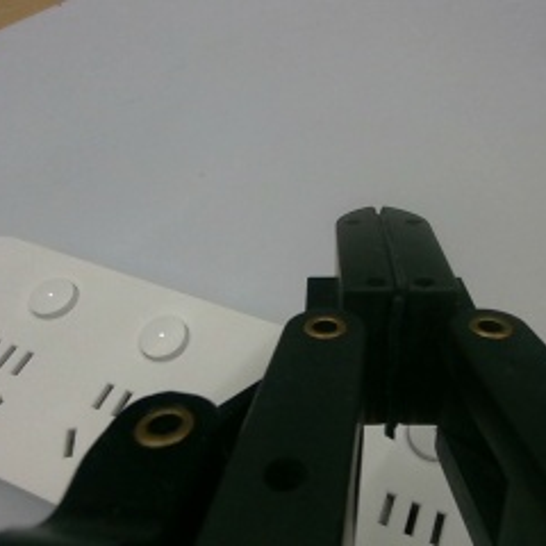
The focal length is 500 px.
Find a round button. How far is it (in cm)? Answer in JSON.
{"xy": [53, 299], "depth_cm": 16.0}
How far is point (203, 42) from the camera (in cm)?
31.7
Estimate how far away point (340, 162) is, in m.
0.242
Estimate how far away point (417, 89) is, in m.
0.278
